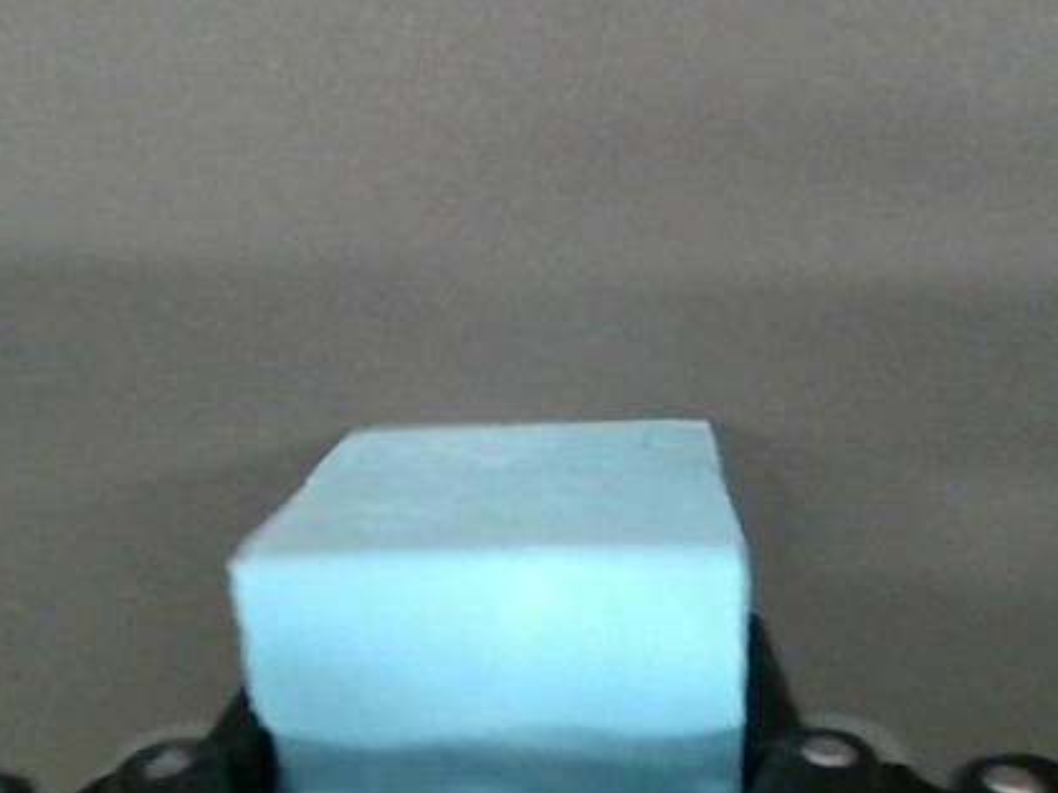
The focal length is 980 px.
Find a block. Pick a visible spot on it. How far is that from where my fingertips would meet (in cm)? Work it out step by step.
Where the fingertips would meet: at (528, 703), depth ≈ 16.4 cm
Block: at (494, 614), depth ≈ 11.8 cm
Forward = object depth - fingertip depth = 11.8 - 16.4 = -4.6 cm
Right of the fingertips ≈ -0.1 cm
Down from the fingertips ≈ -2.8 cm
Straight-line distance = √(forward² + right² + down²) = √((-4.6)² + (-0.1)² + (-2.8)²) = 5.4 cm
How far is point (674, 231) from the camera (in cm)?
16.6
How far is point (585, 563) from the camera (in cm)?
11.6
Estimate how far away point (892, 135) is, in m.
0.160
